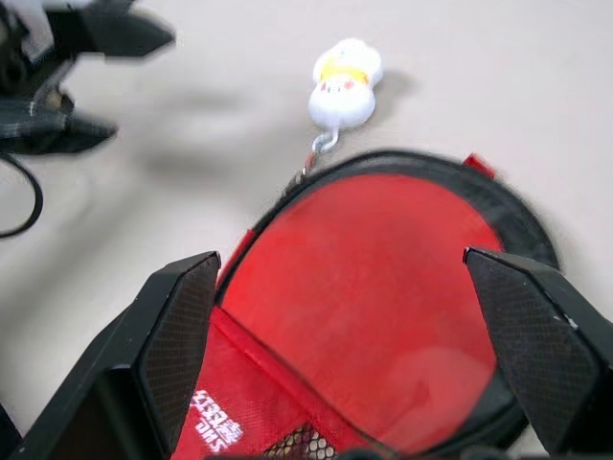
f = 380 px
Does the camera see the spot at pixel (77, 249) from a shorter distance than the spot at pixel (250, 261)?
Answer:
no
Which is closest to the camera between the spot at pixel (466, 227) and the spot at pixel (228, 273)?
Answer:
the spot at pixel (466, 227)
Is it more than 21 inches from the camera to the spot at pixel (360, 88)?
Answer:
no
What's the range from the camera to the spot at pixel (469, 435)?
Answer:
6.6 inches
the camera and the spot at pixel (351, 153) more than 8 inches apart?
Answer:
yes
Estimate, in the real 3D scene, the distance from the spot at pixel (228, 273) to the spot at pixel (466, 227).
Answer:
5.8 inches
